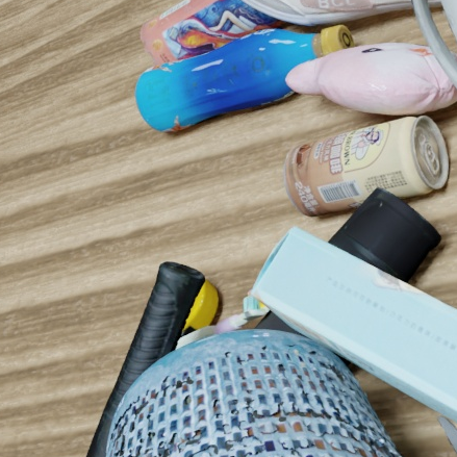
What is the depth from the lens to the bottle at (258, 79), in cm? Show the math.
Edge pixels: (138, 109), (352, 37)
Physical size across the line of sight ≈ 20.5 cm
Apparent size = √((352 - 138)² + (109 - 37)²) = 226 px
Focal length ≈ 960 px
Depth = focal length × physical size / apparent size = 960 × 20.5 / 226 = 87.1 cm
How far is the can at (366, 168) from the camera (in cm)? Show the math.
Edge pixels: (283, 182), (447, 148)
Physical size across the line of sight ≈ 12.6 cm
Apparent size = √((447 - 283)² + (182 - 148)²) = 167 px
Depth = focal length × physical size / apparent size = 960 × 12.6 / 167 = 72.4 cm
